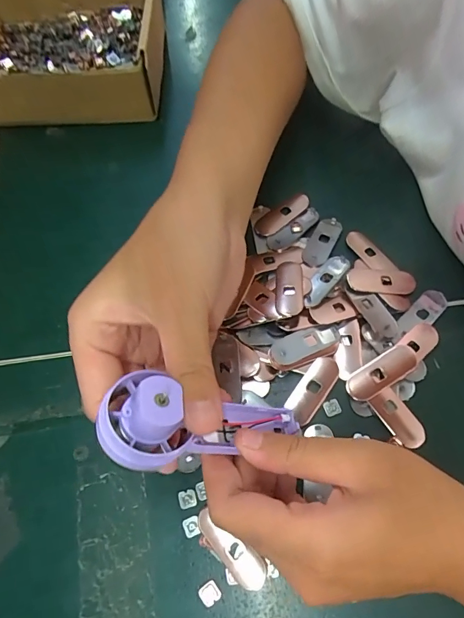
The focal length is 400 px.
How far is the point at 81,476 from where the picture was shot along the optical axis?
244 mm

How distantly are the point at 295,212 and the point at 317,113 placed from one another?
9.3 centimetres

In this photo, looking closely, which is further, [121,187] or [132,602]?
[121,187]

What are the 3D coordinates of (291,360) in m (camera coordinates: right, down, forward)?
(0.039, 0.035, 0.255)

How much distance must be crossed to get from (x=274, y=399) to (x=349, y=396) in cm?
4.8

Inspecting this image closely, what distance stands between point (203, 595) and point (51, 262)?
250mm

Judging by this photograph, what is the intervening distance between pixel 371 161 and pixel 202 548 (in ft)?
1.026

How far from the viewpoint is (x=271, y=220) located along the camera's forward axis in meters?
0.319

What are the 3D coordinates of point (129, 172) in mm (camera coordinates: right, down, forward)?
(-84, -110, 353)

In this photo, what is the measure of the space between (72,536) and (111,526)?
0.90 inches

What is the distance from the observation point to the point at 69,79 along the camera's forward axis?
0.334 metres

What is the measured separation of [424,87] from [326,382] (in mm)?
213

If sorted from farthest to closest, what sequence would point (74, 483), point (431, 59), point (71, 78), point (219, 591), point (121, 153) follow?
point (121, 153) > point (71, 78) > point (431, 59) > point (74, 483) > point (219, 591)

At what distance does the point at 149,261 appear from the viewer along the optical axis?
182 millimetres

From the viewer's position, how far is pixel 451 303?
28.1 centimetres

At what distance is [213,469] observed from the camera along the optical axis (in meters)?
0.172

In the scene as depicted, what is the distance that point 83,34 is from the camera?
414mm

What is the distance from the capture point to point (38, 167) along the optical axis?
0.366 m

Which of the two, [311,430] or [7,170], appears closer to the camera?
[311,430]

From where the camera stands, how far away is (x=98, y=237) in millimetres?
323

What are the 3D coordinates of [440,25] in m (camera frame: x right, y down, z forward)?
(0.123, -0.164, 0.247)

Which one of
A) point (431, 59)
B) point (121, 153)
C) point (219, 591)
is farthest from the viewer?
point (121, 153)

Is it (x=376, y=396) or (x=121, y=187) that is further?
(x=121, y=187)
